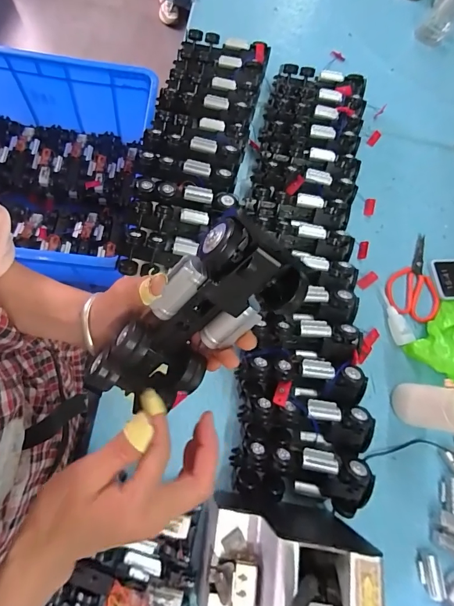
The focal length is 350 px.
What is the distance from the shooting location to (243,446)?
0.585 metres

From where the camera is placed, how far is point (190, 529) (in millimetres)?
561

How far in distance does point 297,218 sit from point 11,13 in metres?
1.729

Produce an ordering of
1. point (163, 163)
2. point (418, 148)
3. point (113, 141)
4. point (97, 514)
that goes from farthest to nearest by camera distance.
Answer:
point (113, 141), point (418, 148), point (163, 163), point (97, 514)

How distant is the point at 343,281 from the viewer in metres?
0.648

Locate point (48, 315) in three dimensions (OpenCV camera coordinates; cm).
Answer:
(-16.5, 0.8, 31.7)

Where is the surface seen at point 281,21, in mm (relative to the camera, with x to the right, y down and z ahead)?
(140, -714, 779)

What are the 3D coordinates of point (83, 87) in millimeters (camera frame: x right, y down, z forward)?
(-349, -522, 730)

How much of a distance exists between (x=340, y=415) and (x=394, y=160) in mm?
547

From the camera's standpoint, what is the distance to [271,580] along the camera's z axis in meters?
0.484

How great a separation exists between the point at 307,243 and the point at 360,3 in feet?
2.340

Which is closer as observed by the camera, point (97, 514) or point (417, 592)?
point (97, 514)

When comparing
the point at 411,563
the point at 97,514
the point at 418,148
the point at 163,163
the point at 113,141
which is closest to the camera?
the point at 97,514

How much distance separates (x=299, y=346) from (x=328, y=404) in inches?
3.62

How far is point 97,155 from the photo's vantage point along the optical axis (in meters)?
0.861

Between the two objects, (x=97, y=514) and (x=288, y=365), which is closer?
(x=97, y=514)

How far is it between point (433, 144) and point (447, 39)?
338 mm

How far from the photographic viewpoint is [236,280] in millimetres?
248

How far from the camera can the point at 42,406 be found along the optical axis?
0.441 m

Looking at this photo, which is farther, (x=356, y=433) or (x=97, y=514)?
(x=356, y=433)

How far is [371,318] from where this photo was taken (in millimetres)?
692

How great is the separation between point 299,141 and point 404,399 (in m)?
0.488

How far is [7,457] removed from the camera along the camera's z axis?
1.037ft
